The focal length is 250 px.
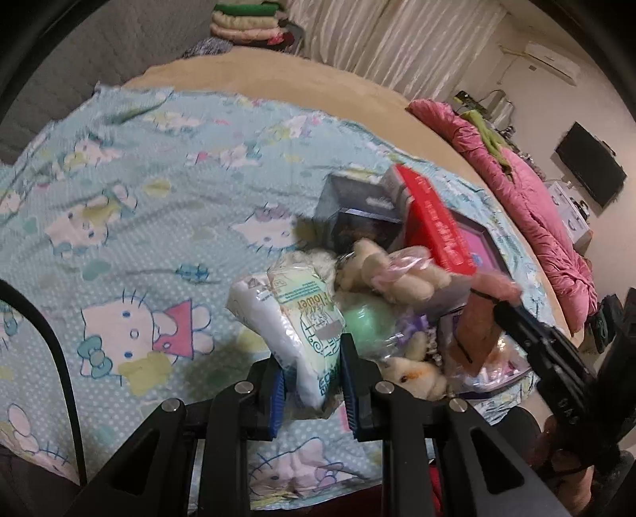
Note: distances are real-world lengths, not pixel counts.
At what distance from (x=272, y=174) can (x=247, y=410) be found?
0.311 m

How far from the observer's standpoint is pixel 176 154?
0.271m

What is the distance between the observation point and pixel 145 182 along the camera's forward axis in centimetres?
22.6

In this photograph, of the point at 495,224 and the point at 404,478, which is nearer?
the point at 404,478

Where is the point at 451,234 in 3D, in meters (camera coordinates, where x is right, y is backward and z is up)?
(0.144, -0.226, 0.046)

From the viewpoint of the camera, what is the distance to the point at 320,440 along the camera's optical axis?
0.501 ft

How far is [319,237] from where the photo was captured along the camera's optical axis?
10.91 inches

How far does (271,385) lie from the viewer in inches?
3.20

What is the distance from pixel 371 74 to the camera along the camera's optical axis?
1995 mm

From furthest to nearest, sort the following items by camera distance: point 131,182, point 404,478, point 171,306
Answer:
1. point 131,182
2. point 171,306
3. point 404,478

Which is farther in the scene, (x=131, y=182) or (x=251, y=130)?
(x=251, y=130)

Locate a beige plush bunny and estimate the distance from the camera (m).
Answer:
(390, 270), 0.179 m

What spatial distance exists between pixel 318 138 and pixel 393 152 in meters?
0.200

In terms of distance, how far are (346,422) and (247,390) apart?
128 mm

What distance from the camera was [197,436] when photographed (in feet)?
0.201

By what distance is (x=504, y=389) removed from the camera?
248mm

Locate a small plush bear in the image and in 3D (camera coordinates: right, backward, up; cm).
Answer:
[413, 376], at (7.5, -16.6, -7.5)

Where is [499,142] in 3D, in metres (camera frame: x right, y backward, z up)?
(1.096, -0.974, 0.805)

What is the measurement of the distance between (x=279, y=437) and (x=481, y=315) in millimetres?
179

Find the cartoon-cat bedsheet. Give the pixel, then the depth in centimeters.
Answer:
(131,223), 19.4 centimeters
